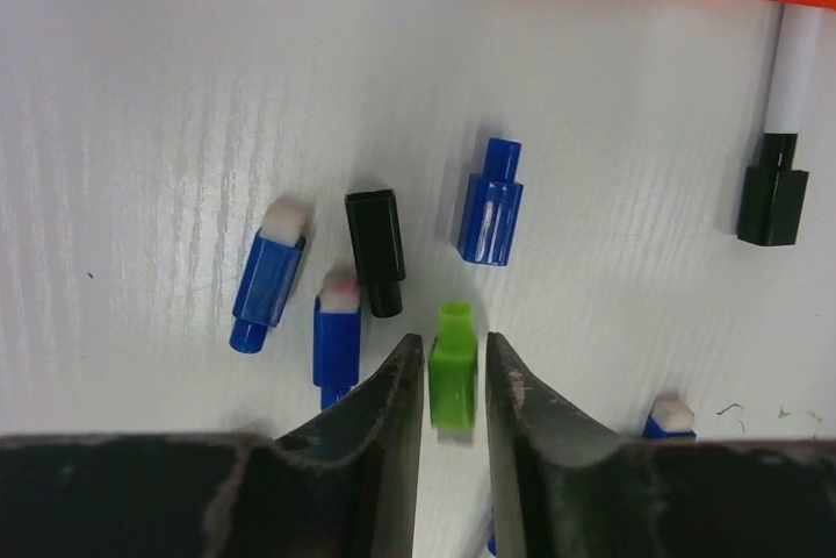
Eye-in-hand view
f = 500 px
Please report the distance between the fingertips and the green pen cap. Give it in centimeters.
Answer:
1.6
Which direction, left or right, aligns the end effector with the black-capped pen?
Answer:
right
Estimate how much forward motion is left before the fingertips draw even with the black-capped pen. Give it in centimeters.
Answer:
3.0
